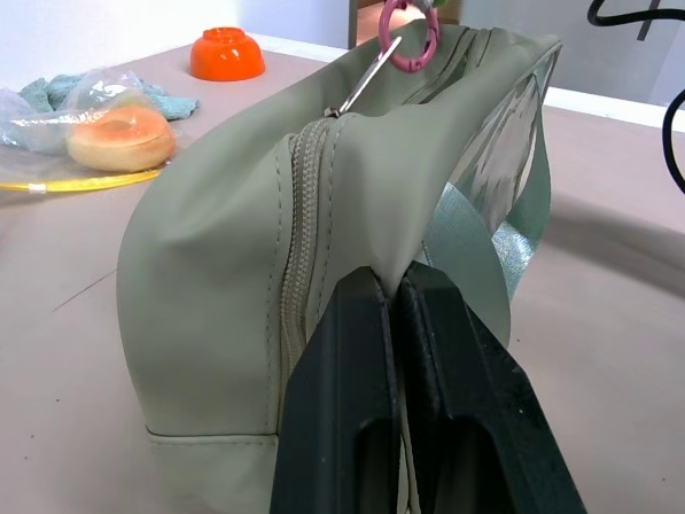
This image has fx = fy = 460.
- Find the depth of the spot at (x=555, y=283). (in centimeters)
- 29.9 cm, roughly.
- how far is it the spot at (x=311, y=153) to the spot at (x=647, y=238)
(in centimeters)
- I'd say 34.1 cm.
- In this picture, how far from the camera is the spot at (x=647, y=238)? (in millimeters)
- Looks like 344 mm.
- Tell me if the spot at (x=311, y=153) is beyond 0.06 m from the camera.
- Yes
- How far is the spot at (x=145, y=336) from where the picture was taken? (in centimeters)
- 11.9 cm.
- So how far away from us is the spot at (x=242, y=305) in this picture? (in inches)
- About 4.5 in from the camera.
